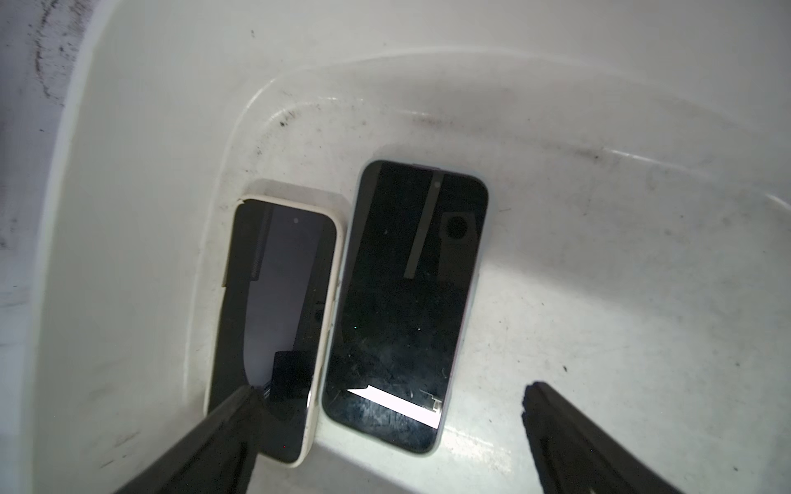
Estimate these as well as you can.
> Give me a length estimate for the phone at (415, 232).
Roughly 15.1 centimetres
> How wide must the gripper open to fit around the phone at (415, 232)?
Roughly 7.3 centimetres
